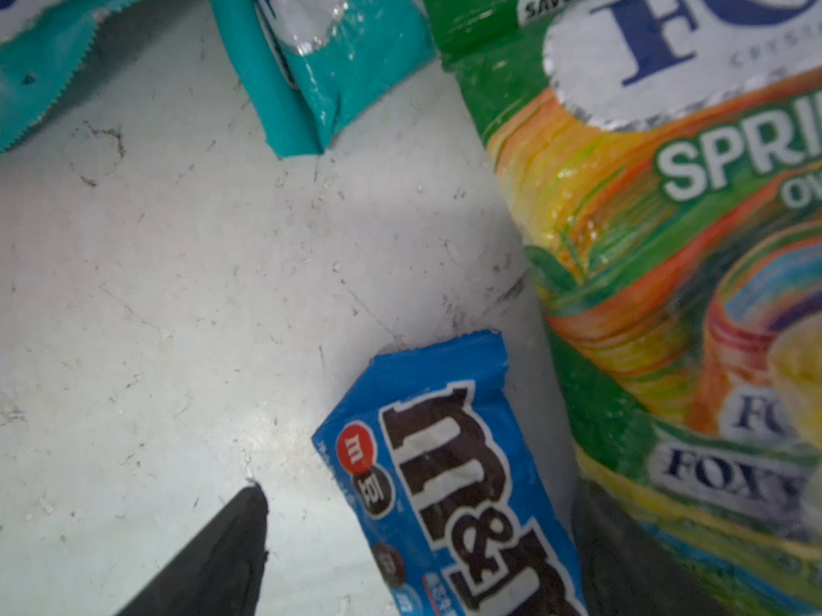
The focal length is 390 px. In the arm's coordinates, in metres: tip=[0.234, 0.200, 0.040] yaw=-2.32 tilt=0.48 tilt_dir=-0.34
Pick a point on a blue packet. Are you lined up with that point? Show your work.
Blue packet: at (423, 449)
Where the gripper would land: (414, 490)
Error right in the image: about 0.002 m
Error up in the image: about 0.009 m
Image right, in the arm's axes = (cos(yaw), sin(yaw)) = (cos(-2.32), sin(-2.32)) = (-0.681, -0.732)
Image up, in the arm's axes = (-sin(yaw), cos(yaw)) = (0.732, -0.681)
Move = error right * image right + error up * image up = 0.002 * (-0.681, -0.732) + 0.009 * (0.732, -0.681) = (0.005, -0.008) m
New position = tip + move = (0.234, 0.200) + (0.005, -0.008) = (0.239, 0.192) m
Length of the move = sqrt(0.005^2 + (-0.008)^2) = 0.009 m
Lined up (within 0.02 m)? 0.009 < 0.02, so yes
